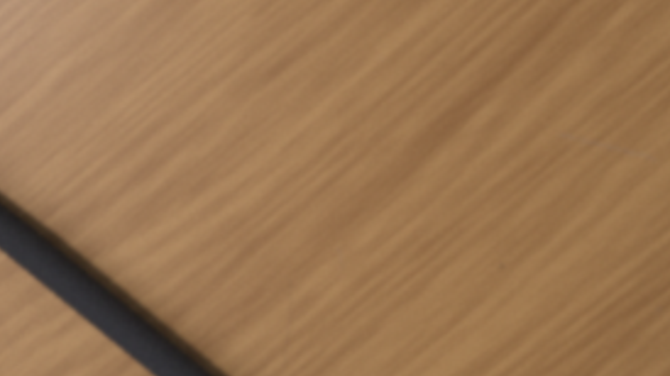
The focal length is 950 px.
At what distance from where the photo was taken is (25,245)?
18.8cm

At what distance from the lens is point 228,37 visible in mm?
186

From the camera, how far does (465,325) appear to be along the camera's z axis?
0.180 meters

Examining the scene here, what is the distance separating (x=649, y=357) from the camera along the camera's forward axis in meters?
0.173

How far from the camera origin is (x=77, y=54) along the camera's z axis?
0.630 feet

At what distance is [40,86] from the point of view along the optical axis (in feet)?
0.635

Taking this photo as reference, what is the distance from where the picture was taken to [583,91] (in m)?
0.174
